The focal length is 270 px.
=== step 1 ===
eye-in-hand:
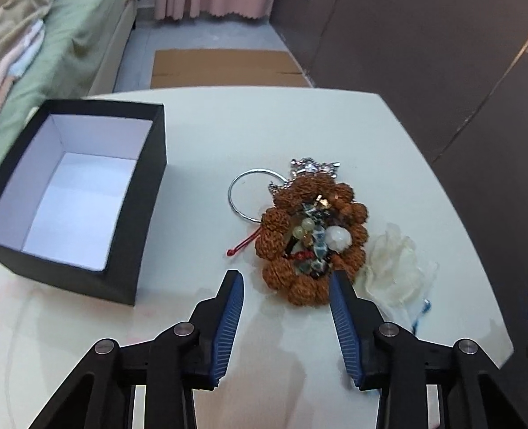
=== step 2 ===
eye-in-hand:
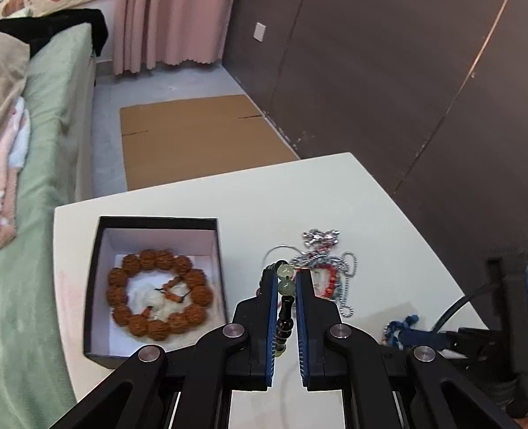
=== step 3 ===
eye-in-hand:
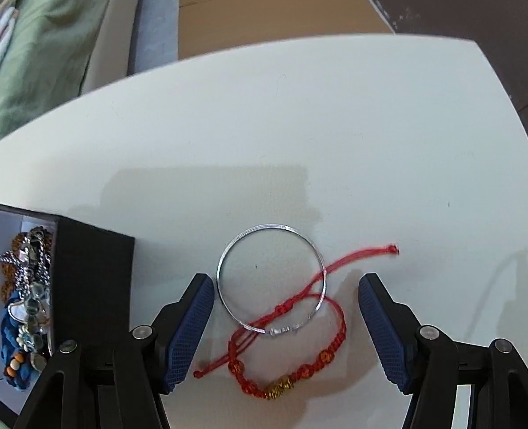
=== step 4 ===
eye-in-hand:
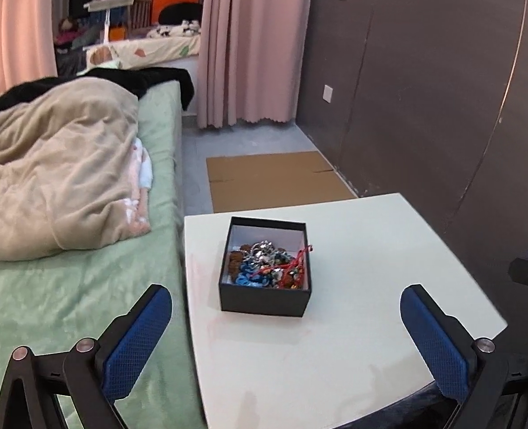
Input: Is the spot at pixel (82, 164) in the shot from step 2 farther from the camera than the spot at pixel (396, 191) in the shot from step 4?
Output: Nope
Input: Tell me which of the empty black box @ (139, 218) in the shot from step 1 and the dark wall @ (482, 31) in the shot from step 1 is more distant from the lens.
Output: dark wall
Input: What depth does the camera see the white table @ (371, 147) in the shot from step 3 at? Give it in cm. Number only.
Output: 13.4
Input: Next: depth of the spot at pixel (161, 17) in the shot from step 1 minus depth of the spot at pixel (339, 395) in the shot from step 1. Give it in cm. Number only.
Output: 101.2
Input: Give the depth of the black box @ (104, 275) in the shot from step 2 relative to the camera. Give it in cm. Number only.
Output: 19.9
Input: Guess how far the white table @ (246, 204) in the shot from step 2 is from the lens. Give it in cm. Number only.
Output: 32.3
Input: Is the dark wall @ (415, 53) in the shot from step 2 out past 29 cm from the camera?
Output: Yep
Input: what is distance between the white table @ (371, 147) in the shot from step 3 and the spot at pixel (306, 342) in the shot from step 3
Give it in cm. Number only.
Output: 10.4
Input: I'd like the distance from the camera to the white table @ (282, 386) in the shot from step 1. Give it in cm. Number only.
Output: 14.0
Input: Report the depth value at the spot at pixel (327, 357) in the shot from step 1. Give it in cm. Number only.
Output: 15.4
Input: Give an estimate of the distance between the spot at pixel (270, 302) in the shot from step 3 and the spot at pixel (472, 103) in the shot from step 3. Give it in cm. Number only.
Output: 18.1
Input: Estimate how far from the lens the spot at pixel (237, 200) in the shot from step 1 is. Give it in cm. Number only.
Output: 20.4
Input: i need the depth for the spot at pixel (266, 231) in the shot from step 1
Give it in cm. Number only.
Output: 16.8
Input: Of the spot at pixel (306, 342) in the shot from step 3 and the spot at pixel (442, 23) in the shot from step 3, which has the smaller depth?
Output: spot at pixel (306, 342) in the shot from step 3
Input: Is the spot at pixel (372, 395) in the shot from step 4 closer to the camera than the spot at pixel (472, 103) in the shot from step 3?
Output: Nope
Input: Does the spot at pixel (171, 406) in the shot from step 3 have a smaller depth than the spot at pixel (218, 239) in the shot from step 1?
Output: Yep
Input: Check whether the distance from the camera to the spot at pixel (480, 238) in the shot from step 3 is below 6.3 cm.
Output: Nope
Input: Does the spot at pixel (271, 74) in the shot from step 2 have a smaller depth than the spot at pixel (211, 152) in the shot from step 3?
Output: Nope
